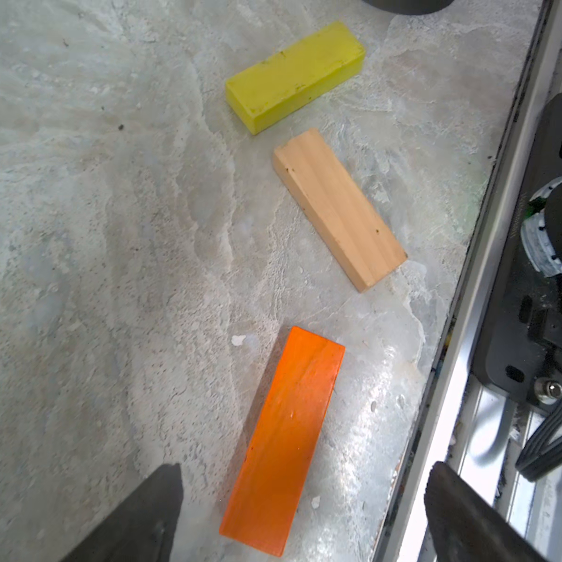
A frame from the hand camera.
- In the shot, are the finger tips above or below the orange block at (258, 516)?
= above
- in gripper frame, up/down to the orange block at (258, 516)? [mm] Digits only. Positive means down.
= 54
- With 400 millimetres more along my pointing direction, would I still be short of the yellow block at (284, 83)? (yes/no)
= no
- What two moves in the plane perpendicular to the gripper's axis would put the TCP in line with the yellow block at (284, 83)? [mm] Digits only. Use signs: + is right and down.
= (-12, -109)
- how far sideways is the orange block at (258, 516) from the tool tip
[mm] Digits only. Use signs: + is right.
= -19
